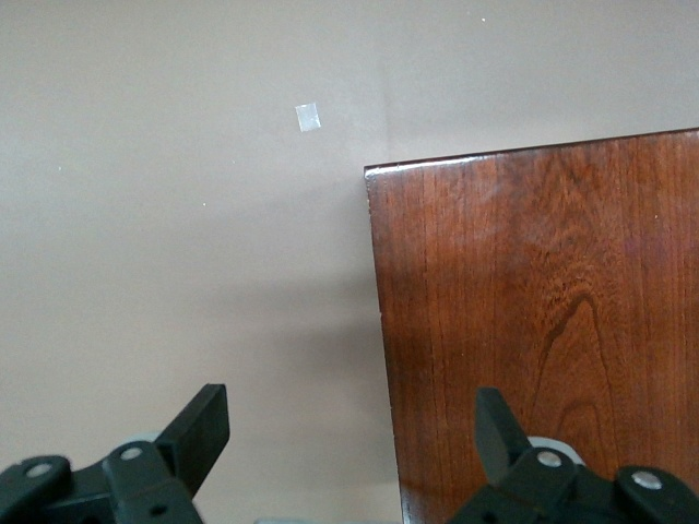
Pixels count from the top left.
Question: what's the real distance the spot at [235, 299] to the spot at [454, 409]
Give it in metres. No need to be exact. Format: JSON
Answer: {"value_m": 0.32}

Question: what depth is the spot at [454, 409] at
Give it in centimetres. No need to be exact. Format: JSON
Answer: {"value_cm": 34}

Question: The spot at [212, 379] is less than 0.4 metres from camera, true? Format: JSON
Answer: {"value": false}

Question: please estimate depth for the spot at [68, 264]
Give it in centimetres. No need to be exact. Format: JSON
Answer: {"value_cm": 54}

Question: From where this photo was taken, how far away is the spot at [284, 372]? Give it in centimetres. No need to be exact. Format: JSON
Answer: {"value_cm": 56}

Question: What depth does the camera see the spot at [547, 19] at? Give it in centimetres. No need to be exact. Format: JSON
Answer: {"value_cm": 47}

